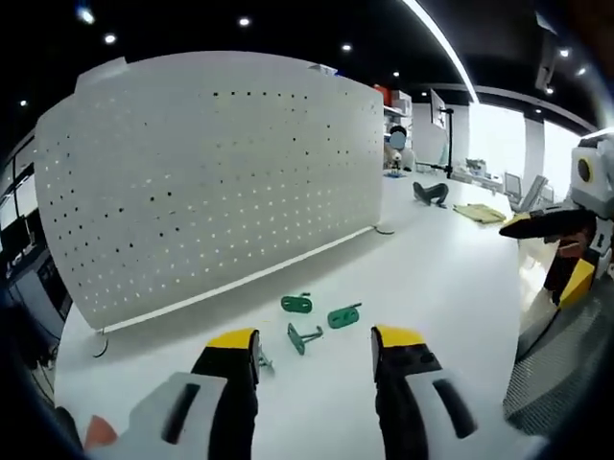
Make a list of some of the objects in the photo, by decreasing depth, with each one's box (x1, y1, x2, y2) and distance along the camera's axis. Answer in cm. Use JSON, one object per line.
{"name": "white shelf", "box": [384, 105, 408, 117], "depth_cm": 332.1}
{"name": "computer monitor", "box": [430, 89, 447, 130], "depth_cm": 141.2}
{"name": "dark gray curved object", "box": [413, 182, 449, 208], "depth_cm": 75.2}
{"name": "green plastic hook", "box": [281, 292, 313, 313], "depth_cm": 27.1}
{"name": "green plastic hook", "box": [327, 303, 362, 329], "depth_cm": 25.3}
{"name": "green plastic hook", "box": [287, 323, 323, 356], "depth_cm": 21.3}

